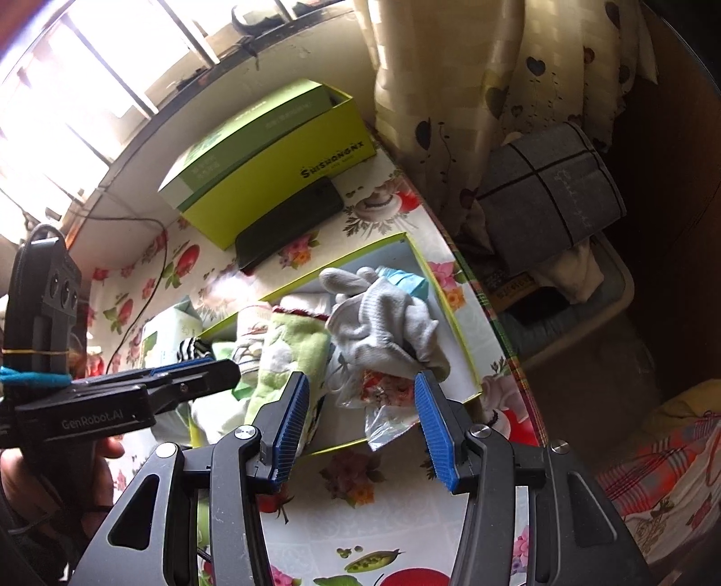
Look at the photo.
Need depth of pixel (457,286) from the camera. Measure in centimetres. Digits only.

23.2

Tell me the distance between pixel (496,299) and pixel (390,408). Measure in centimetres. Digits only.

42.1

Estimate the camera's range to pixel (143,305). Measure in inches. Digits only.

17.3

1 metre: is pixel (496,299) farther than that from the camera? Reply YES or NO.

NO

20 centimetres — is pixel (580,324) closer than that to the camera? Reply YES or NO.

NO

